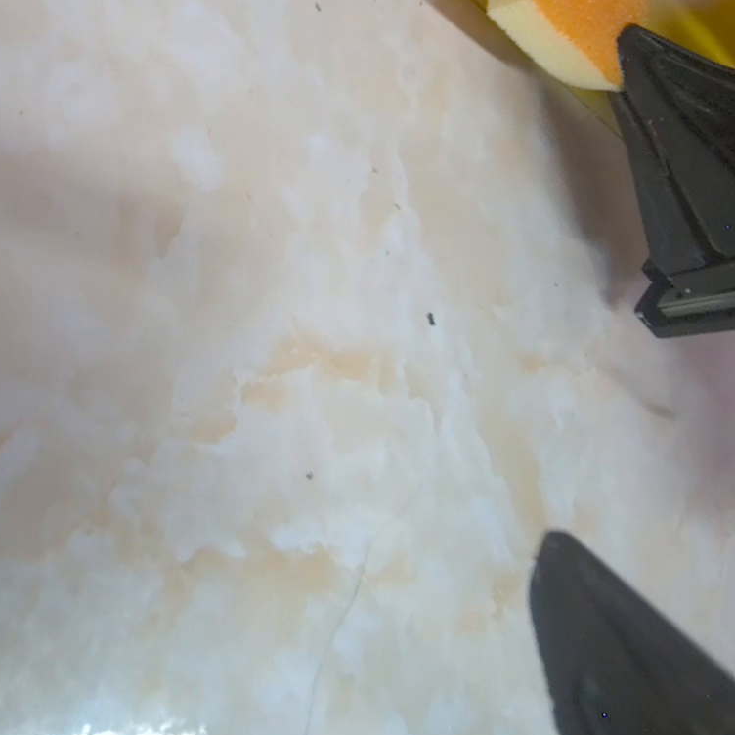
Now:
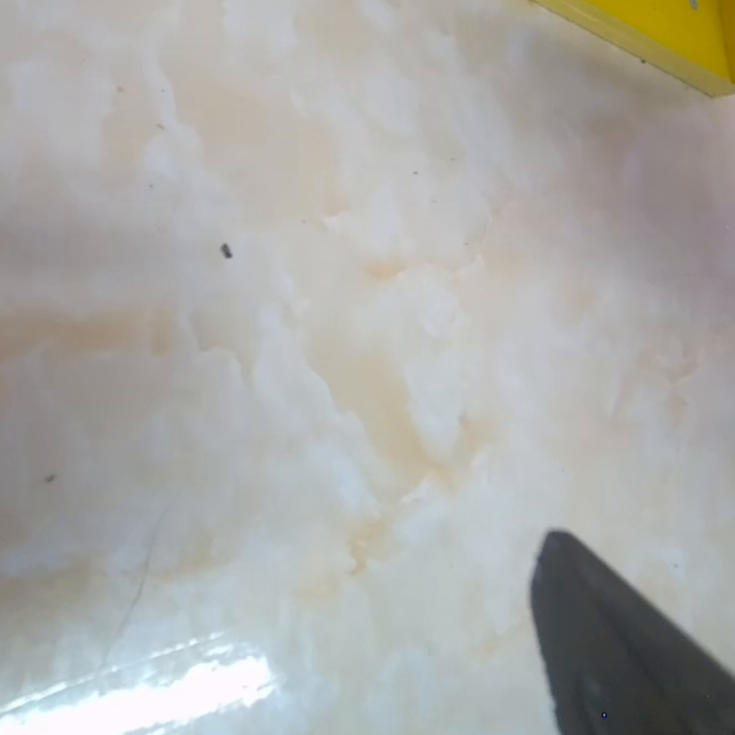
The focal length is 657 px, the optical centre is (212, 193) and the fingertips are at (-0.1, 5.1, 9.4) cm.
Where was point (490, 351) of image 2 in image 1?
[597, 451]
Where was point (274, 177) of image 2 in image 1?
[464, 265]
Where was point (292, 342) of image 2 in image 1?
[467, 406]
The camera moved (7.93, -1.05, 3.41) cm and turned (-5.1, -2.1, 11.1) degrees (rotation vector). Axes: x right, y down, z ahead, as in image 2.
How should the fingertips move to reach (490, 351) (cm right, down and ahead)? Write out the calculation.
In image 1: (597, 451)
Lens distortion: small
With the camera's turn undone = (597, 451) rotated by (5.1, 2.1, -11.1) degrees = (657, 311)
Shift in x = 657 - 490 = 167 px
Pixels from centre = 657 - 212 = 445 px
Depth = (focal length * move right - pixels from centre * move ahead) / shift = (657 * 7.93 - 445 * 3.41) / 167 = (5210.01 - 1517.45) / 167 = 3692.56 / 167 = 22.1 cm
Right of the camera: about 9.4 cm
Down from the camera: about 5.0 cm
Offset = (right, down, depth) - fingertips = (9.4, 5.0, 22.1) - (-0.1, 5.1, 9.4) = (9.5, -0.1, 12.7) cm
Between the fingers? no
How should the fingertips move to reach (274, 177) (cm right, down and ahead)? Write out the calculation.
In image 1: (464, 265)
Lens distortion: small
With the camera's turn undone = (464, 265) rotated by (5.1, 2.1, -11.1) degrees = (495, 155)
Shift in x = 495 - 274 = 221 px
Pixels from centre = 495 - 212 = 283 px
Depth = (focal length * move right - pixels from centre * move ahead) / shift = (657 * 7.93 - 283 * 3.41) / 221 = (5210.01 - 965.03) / 221 = 4244.98 / 221 = 19.2 cm
Right of the camera = (x - centre x) * depth / focal length = (274 - 212) * 19.2 / 657 = 1.8 cm
Down from the camera = (y - centre y) * depth / focal length = (177 - 193) * 19.2 / 657 = -0.5 cm
Offset = (right, down, depth) - fingertips = (1.8, -0.5, 19.2) - (-0.1, 5.1, 9.4) = (1.9, -5.6, 9.8) cm
Between the fingers? no
